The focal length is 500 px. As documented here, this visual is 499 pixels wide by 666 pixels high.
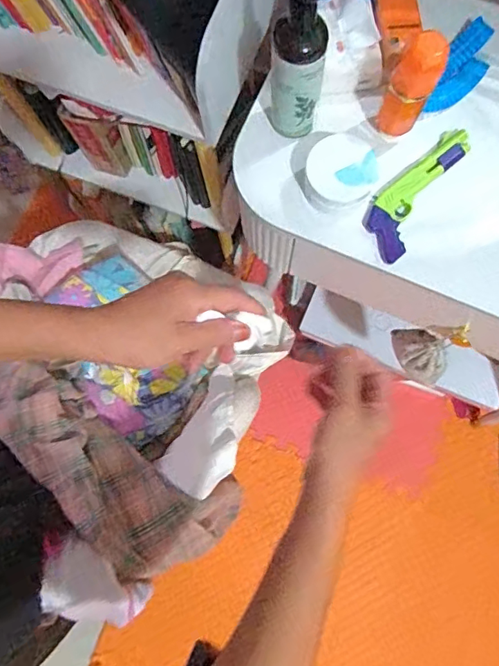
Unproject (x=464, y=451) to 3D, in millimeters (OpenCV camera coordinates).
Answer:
(531, 293, 1216)

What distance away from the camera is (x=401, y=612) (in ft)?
3.928

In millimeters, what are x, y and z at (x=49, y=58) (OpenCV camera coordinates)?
(-263, -361, 664)

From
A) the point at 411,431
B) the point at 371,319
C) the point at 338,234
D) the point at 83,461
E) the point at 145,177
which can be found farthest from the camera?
the point at 411,431

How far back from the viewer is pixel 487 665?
45.33 inches

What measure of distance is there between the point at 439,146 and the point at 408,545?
98.6 centimetres

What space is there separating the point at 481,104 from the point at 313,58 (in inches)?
9.98

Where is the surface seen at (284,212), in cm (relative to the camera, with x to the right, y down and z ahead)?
(4.1, -13.8, 57.3)

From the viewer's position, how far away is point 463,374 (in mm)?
1103

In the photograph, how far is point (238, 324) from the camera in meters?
0.386

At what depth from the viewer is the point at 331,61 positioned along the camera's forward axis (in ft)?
1.826

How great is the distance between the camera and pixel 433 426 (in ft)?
4.063

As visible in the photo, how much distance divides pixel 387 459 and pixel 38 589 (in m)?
0.899

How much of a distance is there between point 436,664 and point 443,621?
9.5cm

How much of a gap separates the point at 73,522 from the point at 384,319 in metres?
0.761

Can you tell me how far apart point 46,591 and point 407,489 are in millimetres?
905

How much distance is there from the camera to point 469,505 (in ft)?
3.976

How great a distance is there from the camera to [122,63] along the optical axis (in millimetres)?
641

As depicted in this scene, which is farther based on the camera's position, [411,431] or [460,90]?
[411,431]

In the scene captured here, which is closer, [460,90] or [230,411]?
[460,90]

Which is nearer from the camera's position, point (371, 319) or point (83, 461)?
point (83, 461)

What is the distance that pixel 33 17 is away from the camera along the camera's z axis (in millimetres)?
653

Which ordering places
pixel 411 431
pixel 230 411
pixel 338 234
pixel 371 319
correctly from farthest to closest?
1. pixel 411 431
2. pixel 371 319
3. pixel 230 411
4. pixel 338 234
